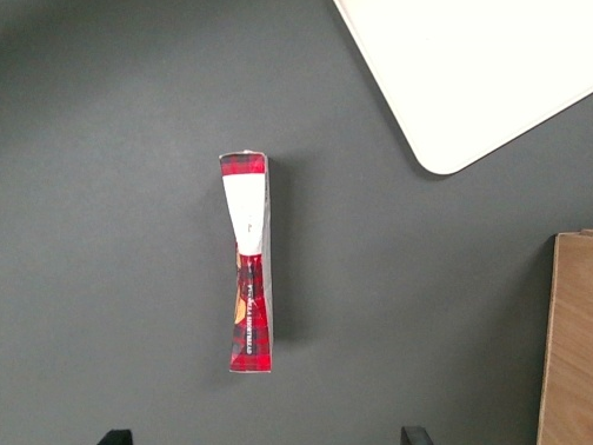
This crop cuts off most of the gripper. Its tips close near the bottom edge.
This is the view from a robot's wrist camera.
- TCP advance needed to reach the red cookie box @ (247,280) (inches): 10.5
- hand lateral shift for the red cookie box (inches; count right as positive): -1.3
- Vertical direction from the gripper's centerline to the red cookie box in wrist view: up
